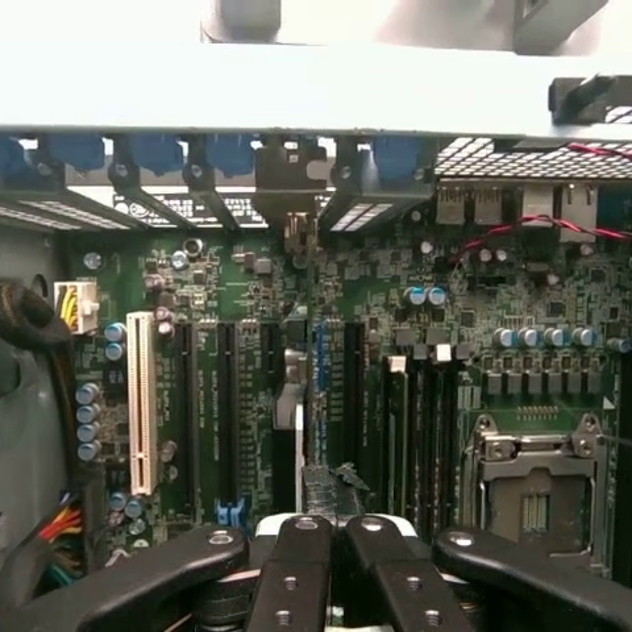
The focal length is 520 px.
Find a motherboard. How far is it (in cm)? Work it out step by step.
Position in the image: (402, 356)
Opposite edges: (76, 370), (618, 382)
Size in pixels = √((618 − 76)² + (382 − 370)²) = 542 px
Real size ≈ 27.3 cm
Distance = focal length × real size / size in pixels = 520 × 27.3 / 542 = 26.2 cm
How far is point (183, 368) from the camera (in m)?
0.244
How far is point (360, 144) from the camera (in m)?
0.141
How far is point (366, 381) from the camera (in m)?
0.258
